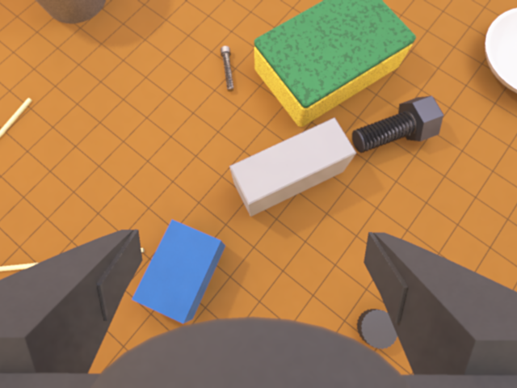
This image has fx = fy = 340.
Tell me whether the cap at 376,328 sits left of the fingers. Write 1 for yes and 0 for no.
0

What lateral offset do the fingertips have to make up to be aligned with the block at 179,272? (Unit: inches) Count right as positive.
-2.0

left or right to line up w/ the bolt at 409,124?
right

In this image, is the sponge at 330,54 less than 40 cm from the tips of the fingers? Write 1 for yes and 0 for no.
1

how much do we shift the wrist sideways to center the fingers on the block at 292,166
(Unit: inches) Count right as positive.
1.0

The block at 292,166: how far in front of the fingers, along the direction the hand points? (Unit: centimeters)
12.2

